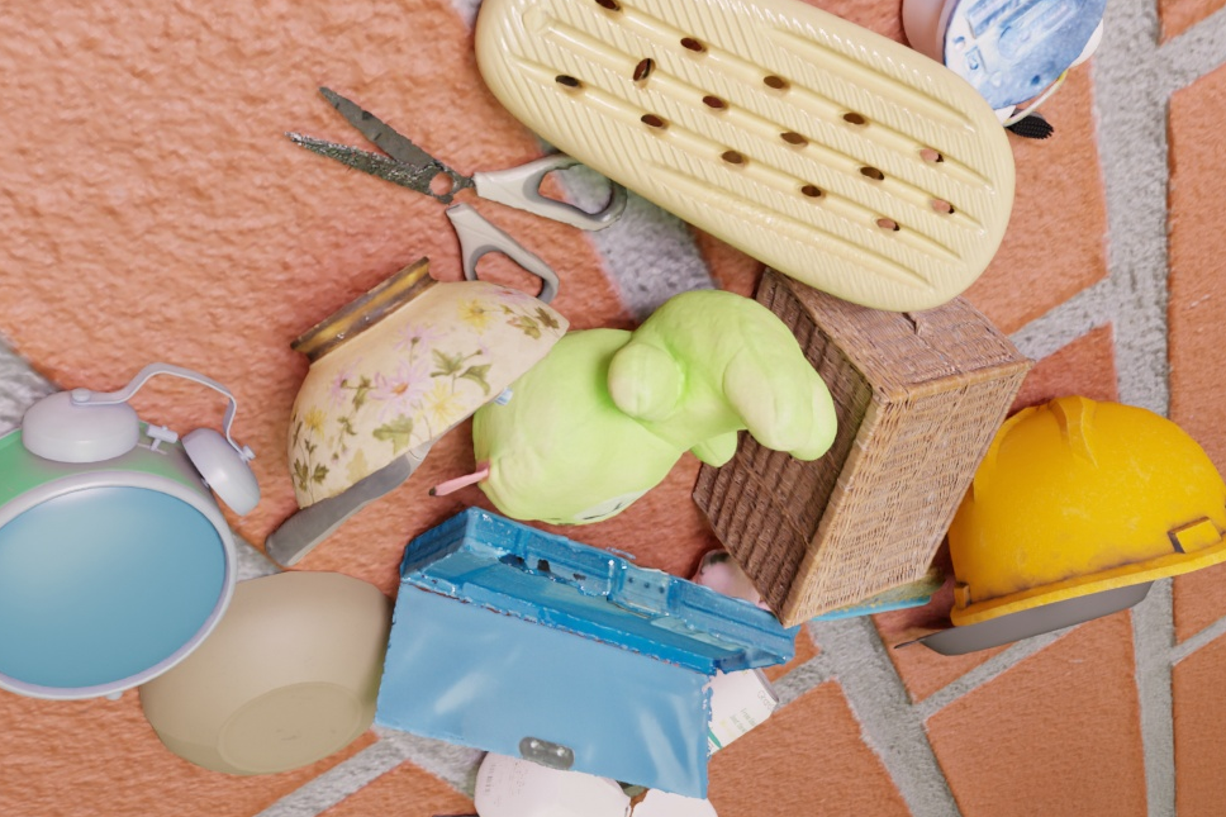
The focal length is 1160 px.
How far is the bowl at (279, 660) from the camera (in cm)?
67.3
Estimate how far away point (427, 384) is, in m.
0.49
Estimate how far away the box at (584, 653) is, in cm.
66.6
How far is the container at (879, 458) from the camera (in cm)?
67.6
